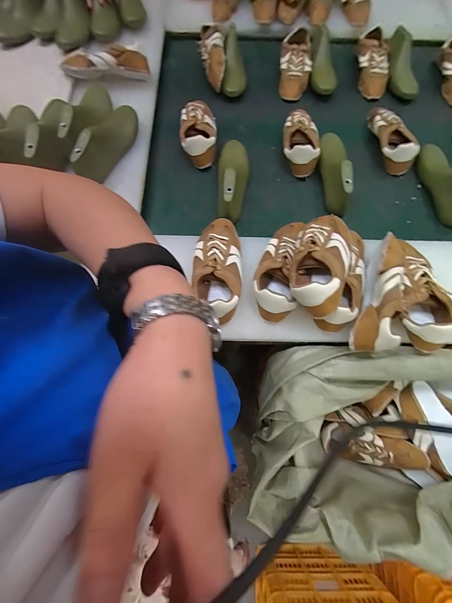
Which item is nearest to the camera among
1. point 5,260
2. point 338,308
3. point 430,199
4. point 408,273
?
point 5,260

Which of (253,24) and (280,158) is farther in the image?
(253,24)

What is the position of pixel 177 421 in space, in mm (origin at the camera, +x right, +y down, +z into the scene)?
(-21, 51, 110)

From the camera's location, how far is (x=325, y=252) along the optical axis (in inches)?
18.49

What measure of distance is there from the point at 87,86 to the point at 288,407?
0.99 meters

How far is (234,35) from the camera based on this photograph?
2.707 ft

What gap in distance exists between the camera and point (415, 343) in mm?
510

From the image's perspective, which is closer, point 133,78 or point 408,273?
point 408,273

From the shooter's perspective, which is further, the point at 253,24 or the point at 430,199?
the point at 253,24

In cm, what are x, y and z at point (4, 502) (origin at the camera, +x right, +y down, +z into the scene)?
(-9.1, 8.3, 10.6)

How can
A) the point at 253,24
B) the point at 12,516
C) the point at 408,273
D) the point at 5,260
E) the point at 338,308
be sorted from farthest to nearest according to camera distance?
the point at 253,24, the point at 408,273, the point at 338,308, the point at 5,260, the point at 12,516

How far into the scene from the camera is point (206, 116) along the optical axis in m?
0.72

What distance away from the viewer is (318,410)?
509 millimetres

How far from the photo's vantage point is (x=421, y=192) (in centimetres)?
71.8

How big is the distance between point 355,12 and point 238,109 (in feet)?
1.76

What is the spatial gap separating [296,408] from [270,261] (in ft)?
0.99

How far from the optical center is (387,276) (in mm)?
477

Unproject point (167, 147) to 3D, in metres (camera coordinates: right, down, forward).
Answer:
(-0.170, -0.452, 0.752)

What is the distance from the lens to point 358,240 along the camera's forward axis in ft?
1.89

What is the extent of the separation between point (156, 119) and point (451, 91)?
0.96 metres

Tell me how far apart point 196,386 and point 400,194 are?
0.86m

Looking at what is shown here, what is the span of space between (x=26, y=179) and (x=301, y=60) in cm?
98.7

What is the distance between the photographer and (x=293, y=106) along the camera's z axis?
0.84 m
